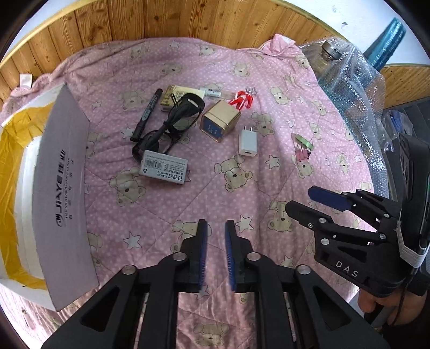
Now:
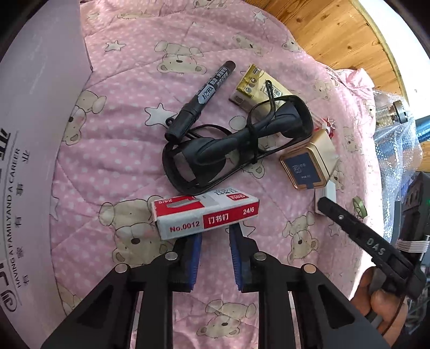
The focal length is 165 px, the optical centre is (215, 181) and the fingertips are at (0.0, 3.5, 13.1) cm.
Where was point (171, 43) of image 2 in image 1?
[125, 92]
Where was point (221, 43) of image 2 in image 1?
[153, 78]
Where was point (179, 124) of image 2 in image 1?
[134, 132]
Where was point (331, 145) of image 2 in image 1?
[228, 107]
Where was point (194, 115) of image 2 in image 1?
[142, 126]
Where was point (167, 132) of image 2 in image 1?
[131, 138]
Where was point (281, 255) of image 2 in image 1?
[218, 186]
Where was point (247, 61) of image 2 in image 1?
[170, 82]
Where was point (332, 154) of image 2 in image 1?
[230, 112]
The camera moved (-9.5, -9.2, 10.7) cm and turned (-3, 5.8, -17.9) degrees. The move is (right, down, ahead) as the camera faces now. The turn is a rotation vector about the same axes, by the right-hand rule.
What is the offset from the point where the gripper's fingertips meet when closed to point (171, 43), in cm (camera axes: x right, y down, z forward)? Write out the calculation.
Match in image 1: (125, 92)
Lens distortion: too large to triangulate
Estimated depth ≈ 14.2 cm
Right of the camera ≈ -5.3 cm
Down from the camera ≈ -16.7 cm
Offset = (right, down, depth) − fingertips = (-5.3, -16.7, 14.2) − (0.0, 3.5, 13.1) = (-5.3, -20.2, 1.1) cm
Between the fingers? no
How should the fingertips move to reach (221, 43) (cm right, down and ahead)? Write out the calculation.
Match in image 1: (153, 78)
Lens distortion: too large to triangulate
Estimated depth ≈ 16.8 cm
Right of the camera ≈ 0.9 cm
Down from the camera ≈ -19.0 cm
Offset = (right, down, depth) − fingertips = (0.9, -19.0, 16.8) − (0.0, 3.5, 13.1) = (0.9, -22.5, 3.7) cm
Between the fingers? no
